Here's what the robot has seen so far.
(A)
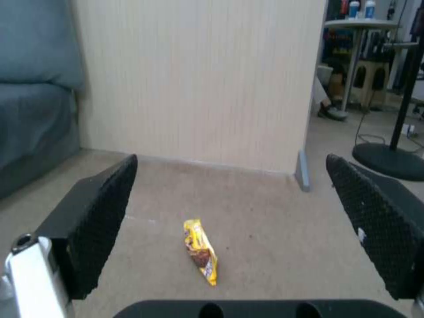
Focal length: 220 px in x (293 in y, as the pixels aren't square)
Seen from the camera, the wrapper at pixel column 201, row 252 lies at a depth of 64.3 centimetres.
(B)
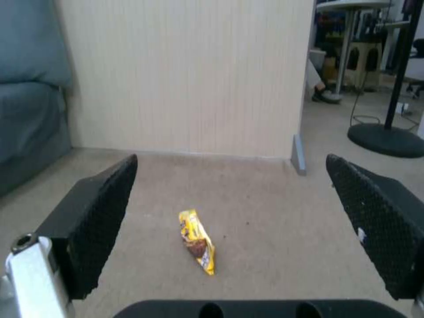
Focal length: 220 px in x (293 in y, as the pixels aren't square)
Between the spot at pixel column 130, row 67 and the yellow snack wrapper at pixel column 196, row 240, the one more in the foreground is the yellow snack wrapper at pixel column 196, row 240.
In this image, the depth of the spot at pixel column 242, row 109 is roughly 109.3 centimetres.
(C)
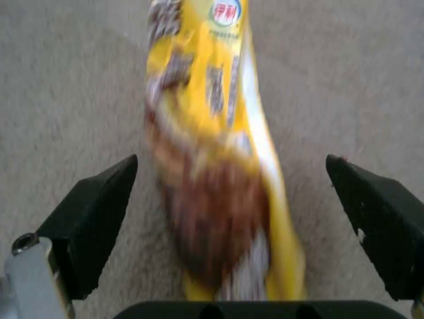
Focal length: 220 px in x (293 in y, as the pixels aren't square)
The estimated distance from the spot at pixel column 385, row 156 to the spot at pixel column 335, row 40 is 10.0 centimetres.
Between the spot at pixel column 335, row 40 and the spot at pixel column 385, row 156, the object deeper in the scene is the spot at pixel column 335, row 40.
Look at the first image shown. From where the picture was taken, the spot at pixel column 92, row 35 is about 106.3 centimetres away.
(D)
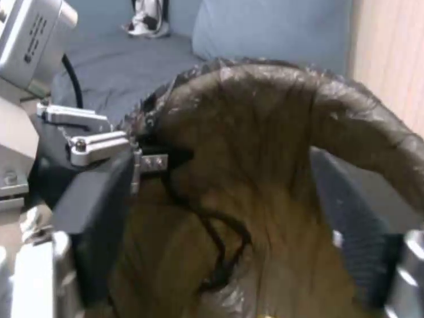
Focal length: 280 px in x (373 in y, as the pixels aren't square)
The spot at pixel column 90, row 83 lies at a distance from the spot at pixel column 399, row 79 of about 87.9 centimetres.
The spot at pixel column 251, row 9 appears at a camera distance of 86.3 centimetres.
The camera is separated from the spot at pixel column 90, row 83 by 87.9 centimetres.
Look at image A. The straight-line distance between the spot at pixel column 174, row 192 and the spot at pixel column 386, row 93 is 361.5 centimetres.
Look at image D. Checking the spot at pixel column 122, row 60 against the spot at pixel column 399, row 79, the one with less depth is the spot at pixel column 399, row 79.
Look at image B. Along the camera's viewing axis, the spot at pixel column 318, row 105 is 217.3 centimetres out.
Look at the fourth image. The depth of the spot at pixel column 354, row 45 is 79.9 centimetres.
